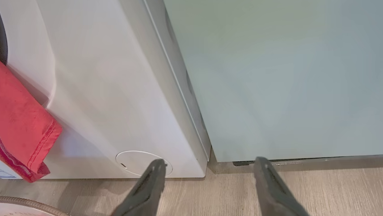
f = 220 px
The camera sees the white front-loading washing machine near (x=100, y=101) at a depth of 30.5cm.
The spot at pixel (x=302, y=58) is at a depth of 22.2cm.
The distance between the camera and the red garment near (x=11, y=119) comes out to 32.0cm.
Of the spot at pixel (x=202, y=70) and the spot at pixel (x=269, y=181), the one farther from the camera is the spot at pixel (x=202, y=70).
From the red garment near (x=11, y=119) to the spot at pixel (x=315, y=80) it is 40.7cm.
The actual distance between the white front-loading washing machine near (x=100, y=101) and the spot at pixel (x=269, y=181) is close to 27.6cm.
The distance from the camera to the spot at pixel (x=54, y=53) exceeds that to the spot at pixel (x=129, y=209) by 18.1cm.
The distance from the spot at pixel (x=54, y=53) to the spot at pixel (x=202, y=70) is 16.3cm.
